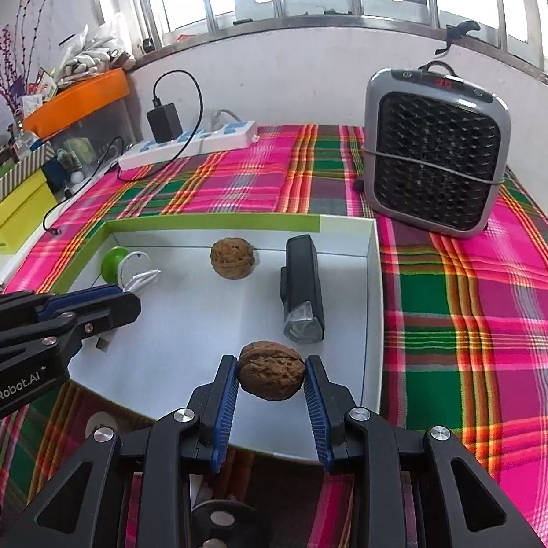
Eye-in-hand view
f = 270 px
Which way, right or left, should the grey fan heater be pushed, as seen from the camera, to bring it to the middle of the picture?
left

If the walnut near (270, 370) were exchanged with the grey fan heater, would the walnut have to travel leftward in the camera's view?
no

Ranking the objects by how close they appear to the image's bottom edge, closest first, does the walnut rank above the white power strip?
yes

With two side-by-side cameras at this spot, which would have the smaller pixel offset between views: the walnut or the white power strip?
the white power strip

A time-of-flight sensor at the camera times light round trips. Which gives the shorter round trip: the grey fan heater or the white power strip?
the grey fan heater

